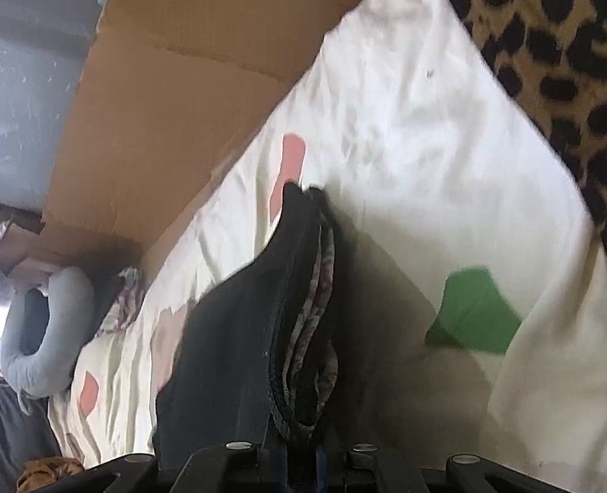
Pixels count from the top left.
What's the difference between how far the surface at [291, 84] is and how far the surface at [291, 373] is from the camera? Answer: 13.5 in
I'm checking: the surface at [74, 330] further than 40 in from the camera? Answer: no
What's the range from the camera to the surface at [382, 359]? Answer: 9.7 in
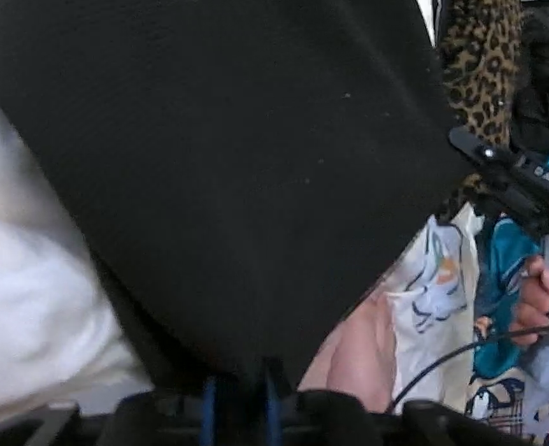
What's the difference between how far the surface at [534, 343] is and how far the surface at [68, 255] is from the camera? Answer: 7.8 in
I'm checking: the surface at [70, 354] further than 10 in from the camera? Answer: no
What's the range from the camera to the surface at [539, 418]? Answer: 12.9 in
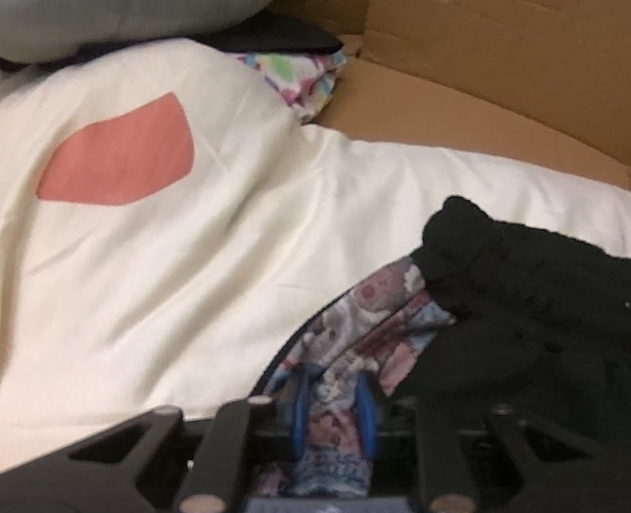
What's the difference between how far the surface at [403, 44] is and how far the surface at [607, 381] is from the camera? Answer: 9.5 in
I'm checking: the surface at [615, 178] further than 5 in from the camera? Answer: yes
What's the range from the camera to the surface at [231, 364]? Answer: 6.4 in
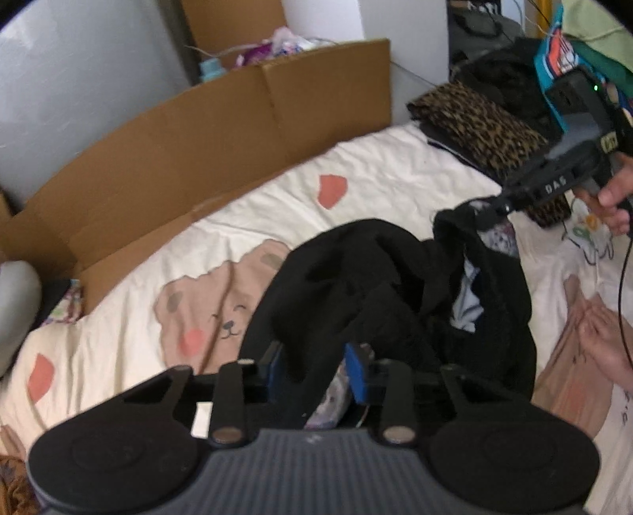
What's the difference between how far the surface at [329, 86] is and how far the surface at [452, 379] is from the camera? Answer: 13.8 in
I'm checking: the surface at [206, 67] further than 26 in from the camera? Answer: no
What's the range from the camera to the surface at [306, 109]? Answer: 18.1 in
